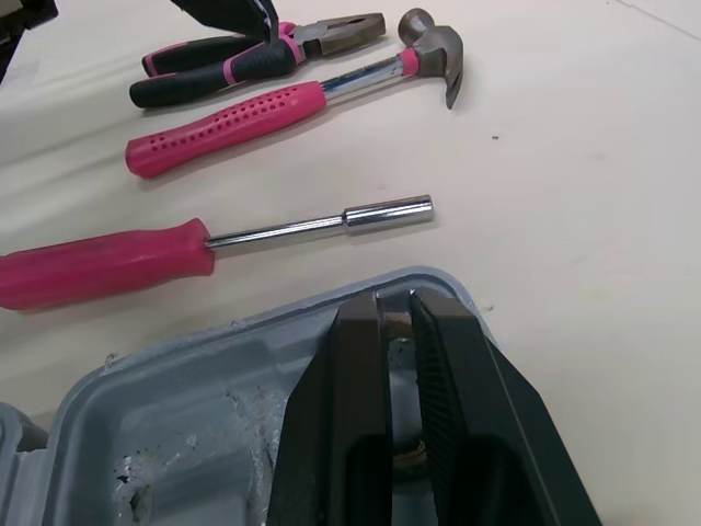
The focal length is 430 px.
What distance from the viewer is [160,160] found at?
0.695 feet

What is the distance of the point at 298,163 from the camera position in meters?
0.21

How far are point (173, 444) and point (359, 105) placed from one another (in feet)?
0.60

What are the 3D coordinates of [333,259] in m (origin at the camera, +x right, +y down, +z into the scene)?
(-0.007, -0.002, 0.169)

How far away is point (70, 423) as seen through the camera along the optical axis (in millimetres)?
105

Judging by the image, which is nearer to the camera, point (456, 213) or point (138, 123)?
point (456, 213)

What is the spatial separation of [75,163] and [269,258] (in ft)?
0.52

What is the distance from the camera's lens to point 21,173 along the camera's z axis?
0.25 meters

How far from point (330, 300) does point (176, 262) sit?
0.09 metres

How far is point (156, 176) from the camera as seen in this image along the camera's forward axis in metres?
0.23

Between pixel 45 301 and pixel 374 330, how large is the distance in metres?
0.16

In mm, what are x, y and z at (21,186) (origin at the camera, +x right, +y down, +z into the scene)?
(-189, -44, 245)

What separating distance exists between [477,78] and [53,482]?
238mm

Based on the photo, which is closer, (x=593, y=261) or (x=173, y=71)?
(x=593, y=261)

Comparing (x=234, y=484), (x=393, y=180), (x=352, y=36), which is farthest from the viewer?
(x=352, y=36)

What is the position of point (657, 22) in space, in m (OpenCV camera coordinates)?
(0.163, -0.128, 0.229)

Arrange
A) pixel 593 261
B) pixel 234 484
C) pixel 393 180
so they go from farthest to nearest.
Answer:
pixel 393 180 → pixel 593 261 → pixel 234 484

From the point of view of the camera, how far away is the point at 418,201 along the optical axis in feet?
0.55

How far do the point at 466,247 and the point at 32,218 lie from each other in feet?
0.73

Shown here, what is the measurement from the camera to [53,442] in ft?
0.33

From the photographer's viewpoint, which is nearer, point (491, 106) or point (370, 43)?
point (491, 106)

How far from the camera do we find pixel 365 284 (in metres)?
0.11

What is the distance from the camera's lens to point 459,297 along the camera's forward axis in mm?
112
